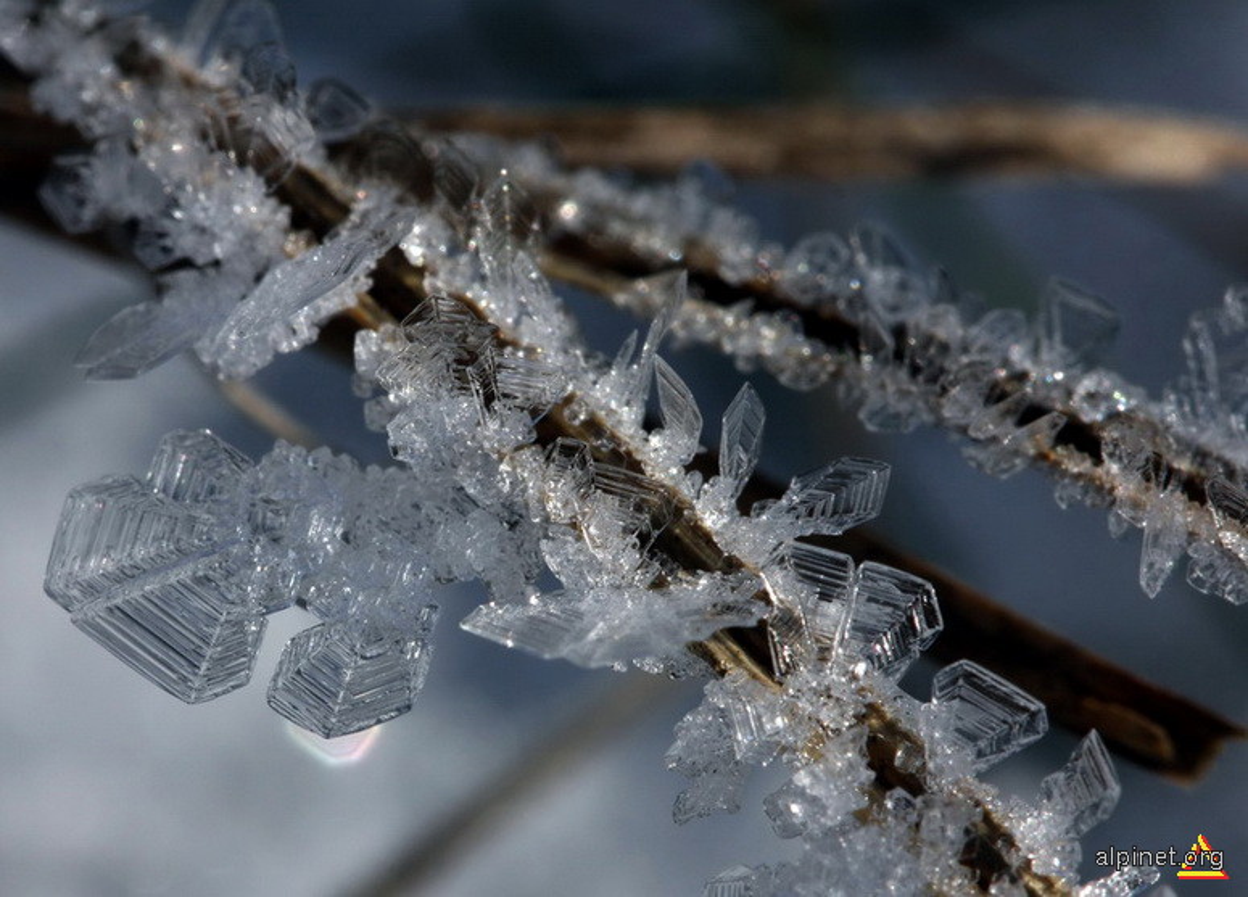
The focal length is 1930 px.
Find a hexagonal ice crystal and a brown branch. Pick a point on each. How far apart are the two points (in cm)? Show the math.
Hexagonal ice crystal: pixel (351, 675), depth: about 5.7 cm
Brown branch: pixel (681, 529), depth: about 5.8 cm
Offset across the image: about 1.1 cm
Depth offset = 5.8 - 5.7 = 0.1 cm
Straight-line distance = sqrt(offset across the image^2 + depth offset^2) = sqrt(1.1^2 + 0.1^2) = 1.1 cm
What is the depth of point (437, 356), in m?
0.059
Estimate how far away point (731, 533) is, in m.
0.058
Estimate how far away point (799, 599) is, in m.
0.058
